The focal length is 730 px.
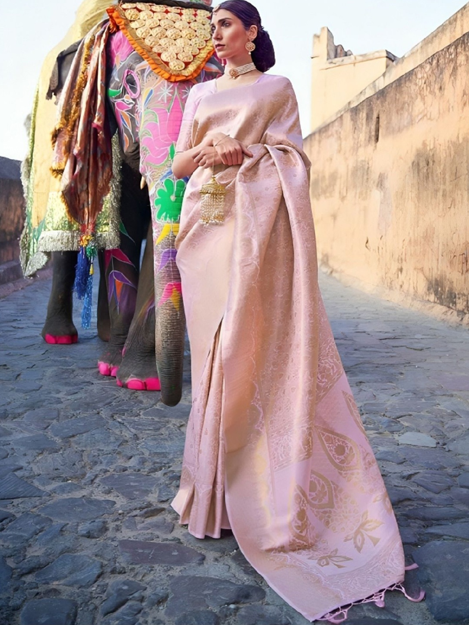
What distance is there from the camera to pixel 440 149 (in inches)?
292

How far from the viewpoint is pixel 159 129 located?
3.19 m

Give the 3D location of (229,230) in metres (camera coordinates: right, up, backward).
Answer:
(-0.02, 0.25, -2.23)

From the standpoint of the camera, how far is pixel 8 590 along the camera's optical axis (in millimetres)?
1913

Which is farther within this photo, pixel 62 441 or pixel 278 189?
pixel 62 441

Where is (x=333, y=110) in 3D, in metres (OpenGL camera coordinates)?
(2.56, 5.22, -19.00)

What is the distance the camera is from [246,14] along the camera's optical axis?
90.0 inches

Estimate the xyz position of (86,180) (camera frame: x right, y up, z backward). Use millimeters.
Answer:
(-829, 737, -4105)

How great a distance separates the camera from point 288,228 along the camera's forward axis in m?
2.24

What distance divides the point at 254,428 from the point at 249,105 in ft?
3.22

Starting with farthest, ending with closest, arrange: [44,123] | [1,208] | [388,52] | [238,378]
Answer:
[388,52] → [1,208] → [44,123] → [238,378]

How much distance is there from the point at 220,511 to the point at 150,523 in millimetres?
271

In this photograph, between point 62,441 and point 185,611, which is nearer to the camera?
point 185,611

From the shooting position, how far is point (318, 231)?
537 inches

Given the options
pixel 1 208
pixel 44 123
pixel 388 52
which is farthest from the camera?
pixel 388 52

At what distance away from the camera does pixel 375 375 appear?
4605 mm

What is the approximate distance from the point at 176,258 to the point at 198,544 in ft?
2.94

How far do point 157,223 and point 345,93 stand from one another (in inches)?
648

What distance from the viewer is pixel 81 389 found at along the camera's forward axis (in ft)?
13.5

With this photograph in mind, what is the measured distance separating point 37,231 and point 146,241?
1322 millimetres

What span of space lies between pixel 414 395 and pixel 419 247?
4204 millimetres

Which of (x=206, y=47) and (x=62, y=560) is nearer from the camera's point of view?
(x=62, y=560)

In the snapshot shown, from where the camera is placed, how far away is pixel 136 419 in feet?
11.5
